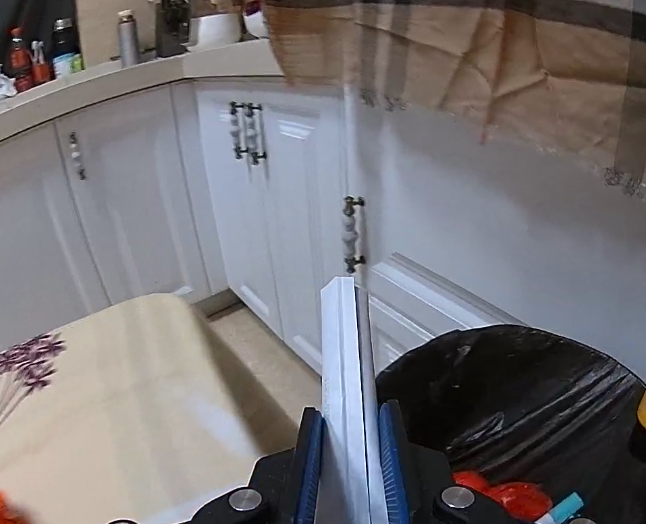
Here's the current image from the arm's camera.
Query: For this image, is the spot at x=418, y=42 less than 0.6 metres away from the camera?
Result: Yep.
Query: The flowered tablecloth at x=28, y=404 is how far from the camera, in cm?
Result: Approx. 20.3 centimetres.
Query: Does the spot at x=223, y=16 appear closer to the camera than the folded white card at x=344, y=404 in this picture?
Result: Nope.
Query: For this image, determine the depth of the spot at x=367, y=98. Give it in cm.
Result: Approx. 40.9 centimetres.
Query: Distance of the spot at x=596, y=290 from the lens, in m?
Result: Approx. 0.319 metres.
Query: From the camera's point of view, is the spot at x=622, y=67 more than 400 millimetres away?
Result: Nope.
